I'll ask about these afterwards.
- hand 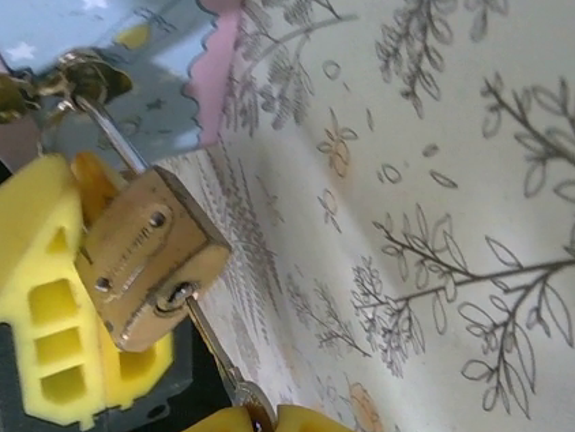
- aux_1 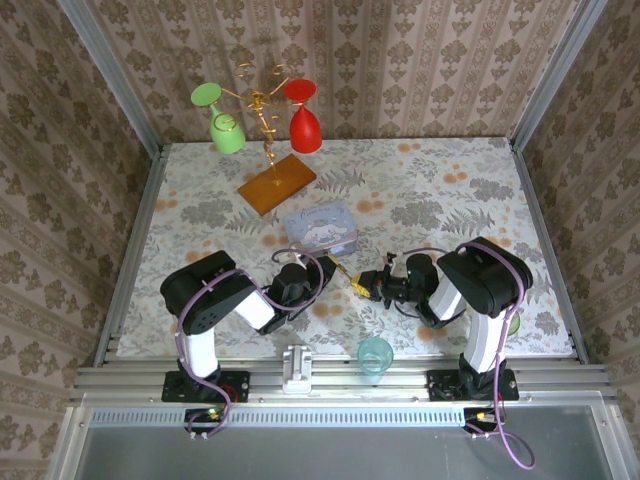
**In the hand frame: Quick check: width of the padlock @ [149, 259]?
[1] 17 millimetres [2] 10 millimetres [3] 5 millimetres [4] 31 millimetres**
4

